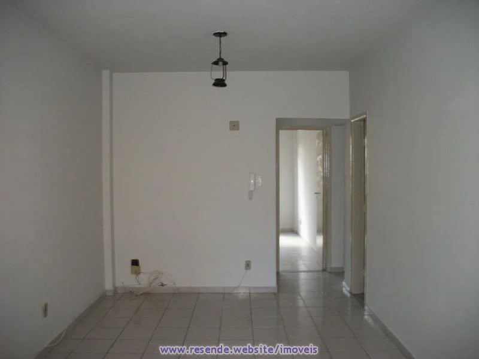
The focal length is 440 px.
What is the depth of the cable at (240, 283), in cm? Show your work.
Edge pixels: (247, 270), (235, 293)
Real span ≈ 32.1 cm
Span in pixels = sqrt((247 - 235)^2 + (293 - 270)^2) = 26 px
Distance from the camera = focal length * real span / span in pixels = 440 * 32.1 / 26 = 543.2 cm
